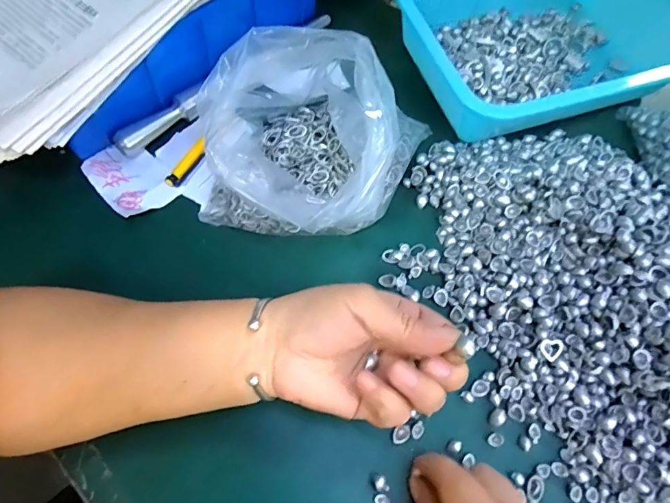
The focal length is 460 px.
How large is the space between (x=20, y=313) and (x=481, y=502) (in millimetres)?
265

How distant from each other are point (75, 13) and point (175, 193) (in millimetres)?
137

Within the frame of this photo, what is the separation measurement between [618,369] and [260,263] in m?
0.263

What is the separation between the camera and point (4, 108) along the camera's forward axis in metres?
0.279

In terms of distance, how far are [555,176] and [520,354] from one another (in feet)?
0.462

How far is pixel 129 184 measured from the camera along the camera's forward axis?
1.206 feet

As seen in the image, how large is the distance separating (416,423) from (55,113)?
0.302m

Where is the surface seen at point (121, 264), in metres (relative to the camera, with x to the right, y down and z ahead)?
(-0.158, 0.010, 0.339)

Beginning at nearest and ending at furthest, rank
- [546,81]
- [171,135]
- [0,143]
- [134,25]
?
[0,143]
[134,25]
[171,135]
[546,81]

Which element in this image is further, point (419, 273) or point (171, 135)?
point (171, 135)

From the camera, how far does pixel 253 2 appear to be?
1.255 ft

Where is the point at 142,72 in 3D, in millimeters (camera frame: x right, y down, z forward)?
(-154, -143, 365)

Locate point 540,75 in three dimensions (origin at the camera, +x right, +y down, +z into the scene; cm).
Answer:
(19.7, -16.9, 44.2)

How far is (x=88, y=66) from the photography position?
0.286 meters

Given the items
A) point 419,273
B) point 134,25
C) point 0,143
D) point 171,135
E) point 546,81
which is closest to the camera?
point 0,143

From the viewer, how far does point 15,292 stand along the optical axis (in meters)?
0.264

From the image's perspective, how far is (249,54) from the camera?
0.335 meters

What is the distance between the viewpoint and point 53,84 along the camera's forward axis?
28.3 centimetres

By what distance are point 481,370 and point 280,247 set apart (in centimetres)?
17.5

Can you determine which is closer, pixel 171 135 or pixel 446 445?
pixel 446 445

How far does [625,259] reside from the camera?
1.081 feet

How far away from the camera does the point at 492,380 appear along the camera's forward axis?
0.324 metres

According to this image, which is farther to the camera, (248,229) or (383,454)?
(248,229)
